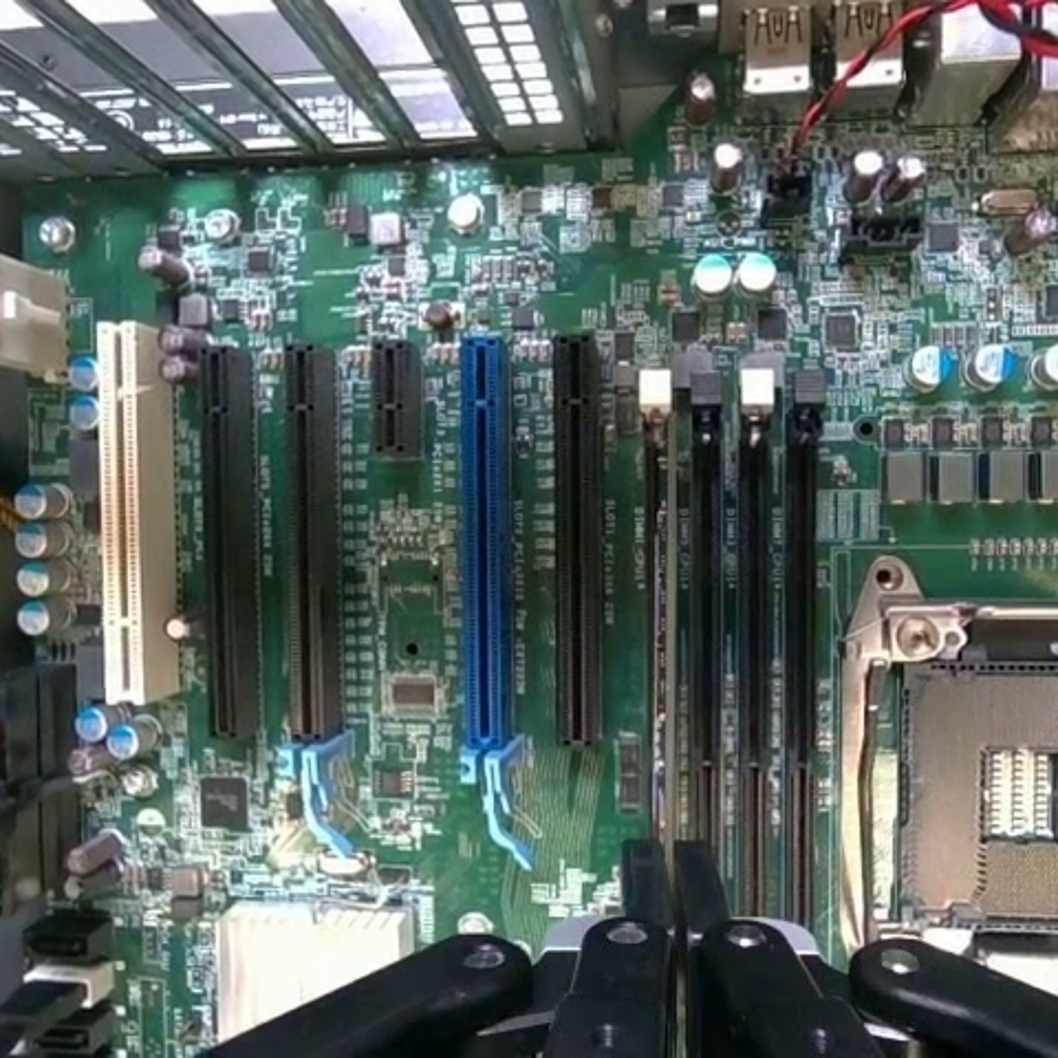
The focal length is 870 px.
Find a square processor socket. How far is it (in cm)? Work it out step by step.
Pixel: (1023, 754)
Endpoints: (1019, 925), (1023, 667)
Size in pixels = √((1023 - 1019)² + (925 - 667)²) = 258 px
Real size ≈ 5.6 cm
Depth = focal length × real size / size in pixels = 870 × 5.6 / 258 = 18.9 cm
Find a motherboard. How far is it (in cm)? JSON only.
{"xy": [543, 512], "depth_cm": 19.7}
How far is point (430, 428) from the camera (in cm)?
20.0
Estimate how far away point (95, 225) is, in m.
0.206
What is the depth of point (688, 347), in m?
0.193
